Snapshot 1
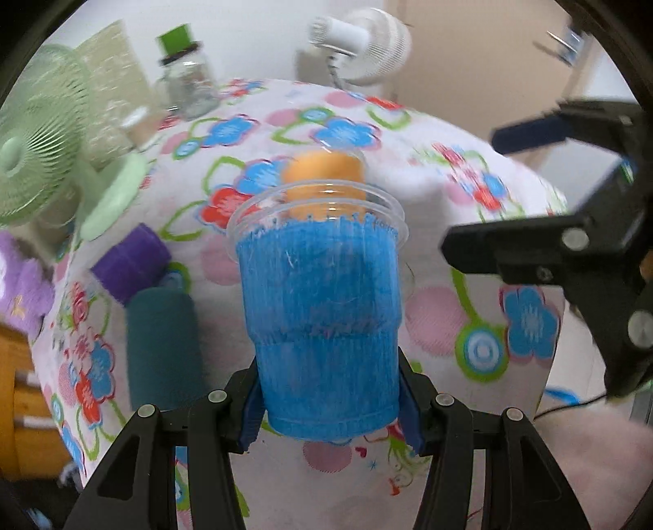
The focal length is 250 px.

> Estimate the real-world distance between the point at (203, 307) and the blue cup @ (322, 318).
0.171 metres.
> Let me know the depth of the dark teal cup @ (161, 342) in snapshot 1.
0.145 metres.
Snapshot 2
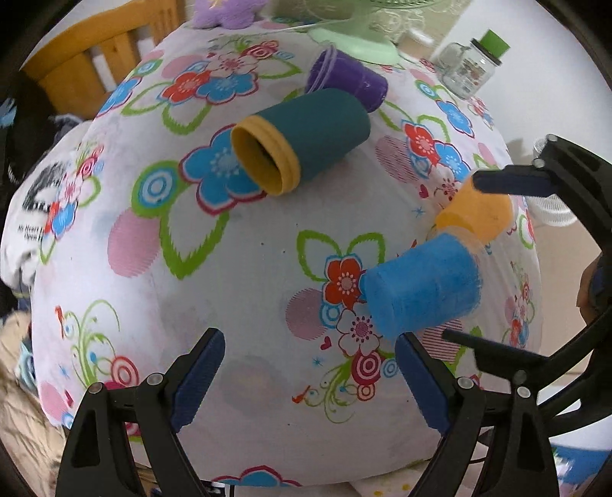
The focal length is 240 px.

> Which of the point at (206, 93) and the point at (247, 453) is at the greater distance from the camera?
The point at (206, 93).
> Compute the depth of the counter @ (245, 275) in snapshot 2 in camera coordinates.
0.167 metres.
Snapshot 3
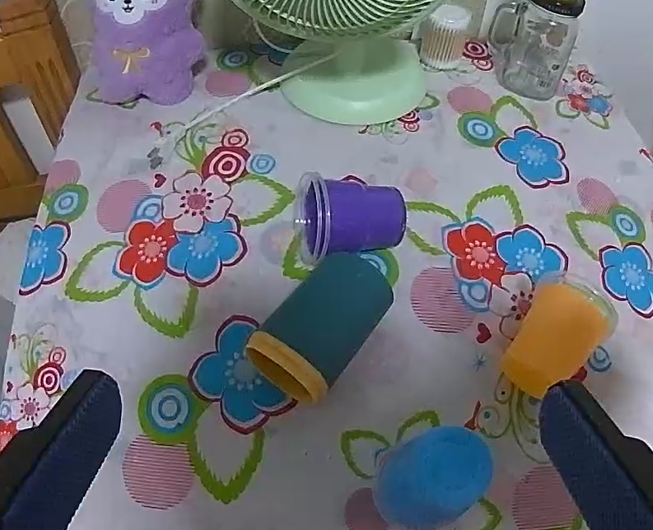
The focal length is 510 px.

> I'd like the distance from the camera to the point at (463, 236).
0.456 metres.
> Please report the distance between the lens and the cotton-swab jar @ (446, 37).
0.553 metres.
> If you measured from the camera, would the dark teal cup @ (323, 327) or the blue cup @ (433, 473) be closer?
The blue cup.
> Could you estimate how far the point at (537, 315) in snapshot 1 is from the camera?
0.179 metres.
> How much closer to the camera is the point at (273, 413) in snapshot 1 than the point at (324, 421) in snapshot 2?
0.080 metres.
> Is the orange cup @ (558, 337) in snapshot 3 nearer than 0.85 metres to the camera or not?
Yes.
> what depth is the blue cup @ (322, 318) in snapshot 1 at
0.071 metres.
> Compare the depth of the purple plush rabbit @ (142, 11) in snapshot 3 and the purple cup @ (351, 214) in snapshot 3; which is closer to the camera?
The purple cup.
